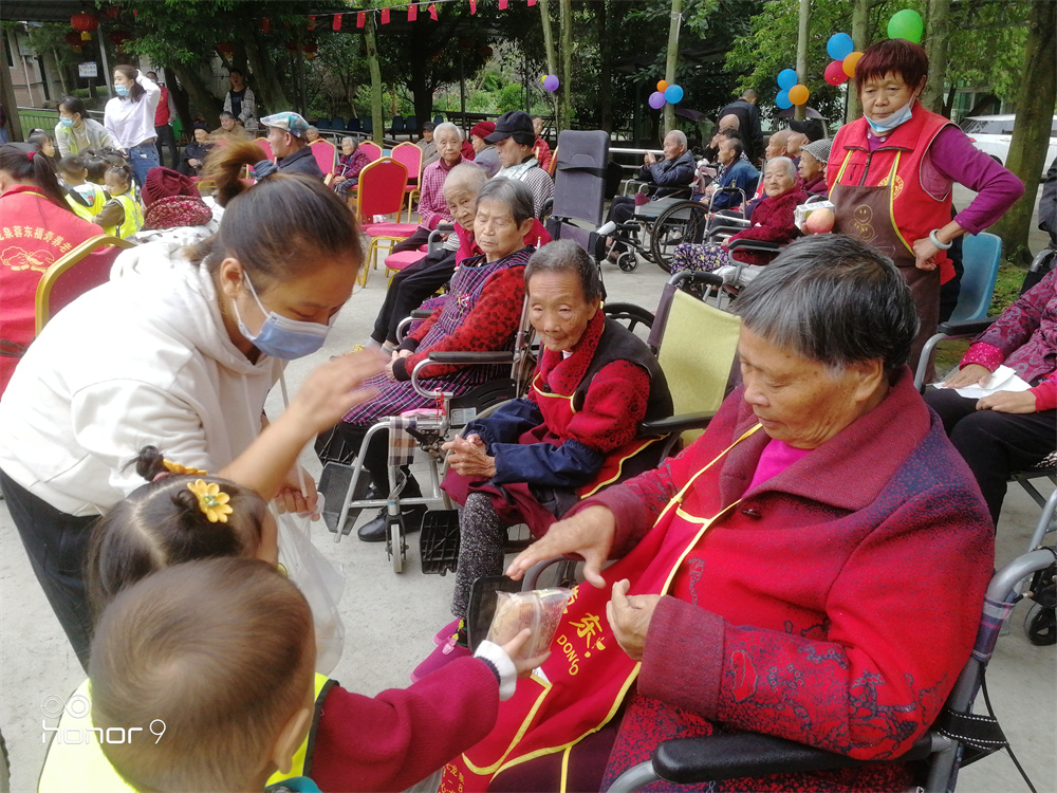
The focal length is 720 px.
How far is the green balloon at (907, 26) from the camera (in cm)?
552.7
